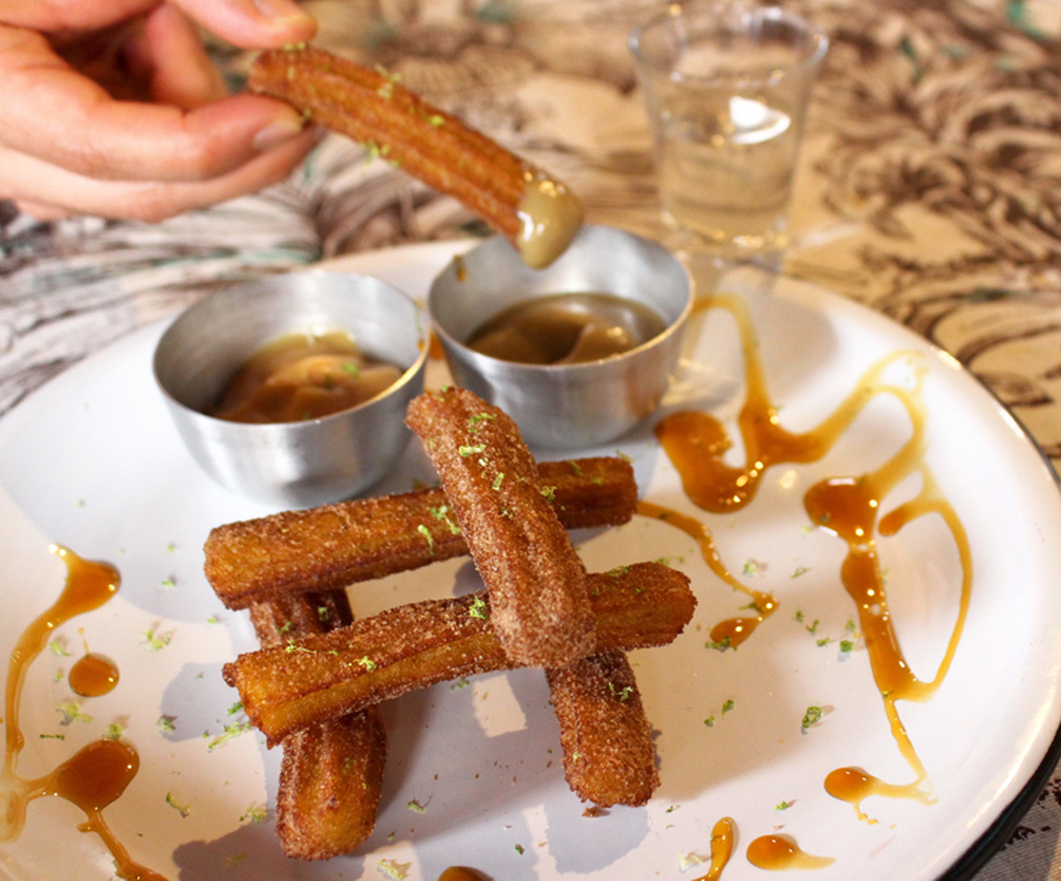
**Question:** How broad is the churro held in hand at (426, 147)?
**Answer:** 1.8 cm

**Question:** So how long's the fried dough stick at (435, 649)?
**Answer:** 9.1 cm

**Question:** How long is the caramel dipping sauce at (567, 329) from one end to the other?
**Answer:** 5.2 cm

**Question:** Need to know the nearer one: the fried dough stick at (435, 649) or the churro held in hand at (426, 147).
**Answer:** the fried dough stick

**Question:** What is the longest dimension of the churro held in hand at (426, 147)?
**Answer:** 9.2 cm

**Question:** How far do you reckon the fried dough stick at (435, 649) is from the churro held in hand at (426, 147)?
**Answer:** 13.5 cm

